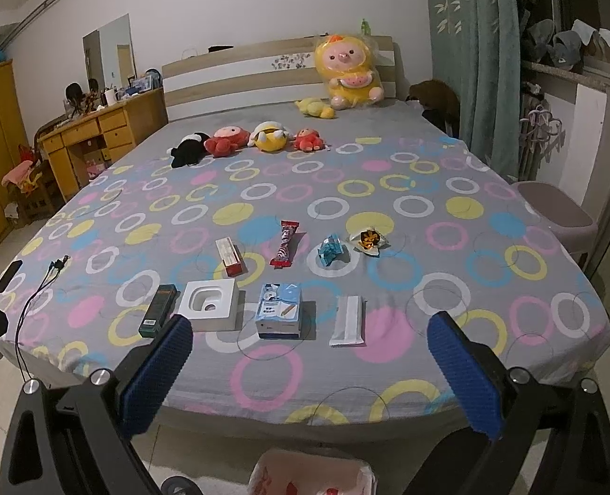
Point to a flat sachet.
<349, 320>
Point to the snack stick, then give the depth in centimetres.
<285, 243>, 57.9 centimetres
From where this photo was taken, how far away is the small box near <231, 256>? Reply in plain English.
It's about 56.4 centimetres away.
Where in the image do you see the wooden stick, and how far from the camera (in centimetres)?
I don't see any wooden stick in this image.
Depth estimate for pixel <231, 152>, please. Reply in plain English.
Somewhere near 115.0 centimetres.
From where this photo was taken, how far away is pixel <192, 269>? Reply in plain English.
Roughly 57.5 centimetres.
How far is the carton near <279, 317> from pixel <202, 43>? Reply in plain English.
Best guess: 223.2 centimetres.
